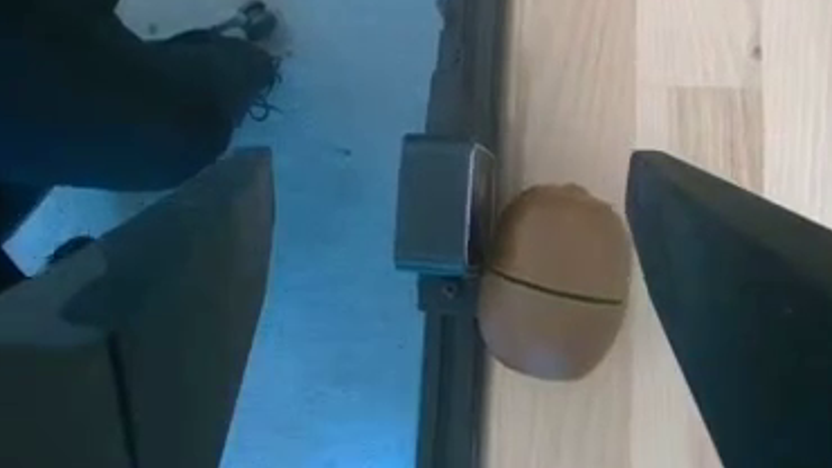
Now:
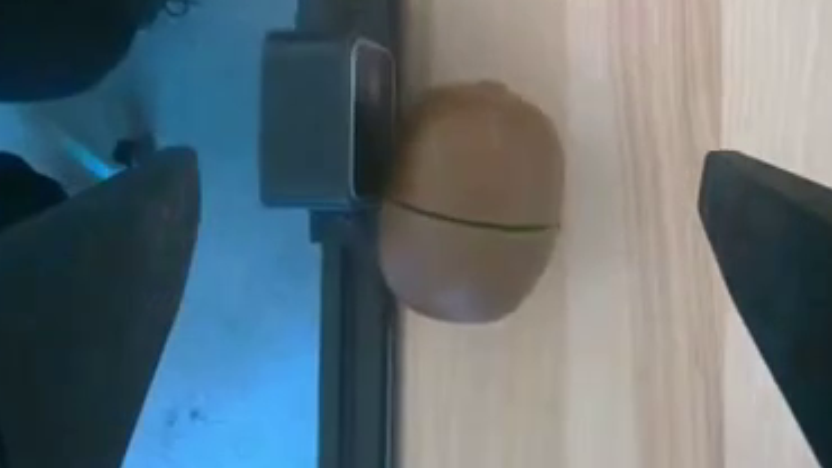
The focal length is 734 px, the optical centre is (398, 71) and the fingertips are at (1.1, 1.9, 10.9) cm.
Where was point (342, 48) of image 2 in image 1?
[465, 148]
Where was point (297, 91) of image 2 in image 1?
[426, 180]
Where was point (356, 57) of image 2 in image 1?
[474, 156]
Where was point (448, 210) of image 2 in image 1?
[538, 280]
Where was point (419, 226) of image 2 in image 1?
[514, 292]
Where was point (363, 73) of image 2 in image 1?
[477, 170]
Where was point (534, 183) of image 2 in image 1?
[606, 265]
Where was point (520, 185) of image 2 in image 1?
[595, 265]
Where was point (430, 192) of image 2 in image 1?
[524, 265]
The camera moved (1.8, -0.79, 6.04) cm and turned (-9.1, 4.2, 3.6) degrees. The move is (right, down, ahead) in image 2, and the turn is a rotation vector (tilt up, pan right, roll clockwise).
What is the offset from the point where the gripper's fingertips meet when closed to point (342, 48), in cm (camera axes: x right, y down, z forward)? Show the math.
Match in image 1: (465, 148)
Lens distortion: small
Without the rotation = (465, 148) rotated by (9.1, -4.2, -3.6) degrees = (412, 28)
Disparity in x = 412 - 342 = 70 px
Pixels from centre = 412 - 398 = 14 px
Depth = (focal length * move right - pixels from centre * move ahead) / disparity = (734 * 1.8 - 14 * 6.04) / 70 = (1321.2 - 84.56) / 70 = 1236.64 / 70 = 17.7 cm
Right of the camera = (x - centre x) * depth / focal length = (342 - 398) * 17.7 / 734 = -1.4 cm
Down from the camera = (y - centre y) * depth / focal length = (48 - 71) * 17.7 / 734 = -0.6 cm
Offset = (right, down, depth) - fingertips = (-1.4, -0.6, 17.7) - (1.1, 1.9, 10.9) = (-2.5, -2.5, 6.8) cm
Between the fingers? no
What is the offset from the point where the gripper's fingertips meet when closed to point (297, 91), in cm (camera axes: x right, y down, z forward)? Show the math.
Match in image 1: (426, 180)
Lens distortion: small
Without the rotation = (426, 180) rotated by (9.1, -4.2, -3.6) degrees = (375, 62)
Disparity in x = 375 - 297 = 78 px
Pixels from centre = 375 - 398 = -23 px
Depth = (focal length * move right - pixels from centre * move ahead) / disparity = (734 * 1.8 - (-23) * 6.04) / 78 = (1321.2 - (-138.92)) / 78 = 1460.12 / 78 = 18.7 cm
Right of the camera = (x - centre x) * depth / focal length = (297 - 398) * 18.7 / 734 = -2.6 cm
Down from the camera = (y - centre y) * depth / focal length = (91 - 71) * 18.7 / 734 = 0.5 cm
Offset = (right, down, depth) - fingertips = (-2.6, 0.5, 18.7) - (1.1, 1.9, 10.9) = (-3.7, -1.4, 7.8) cm
Between the fingers? no
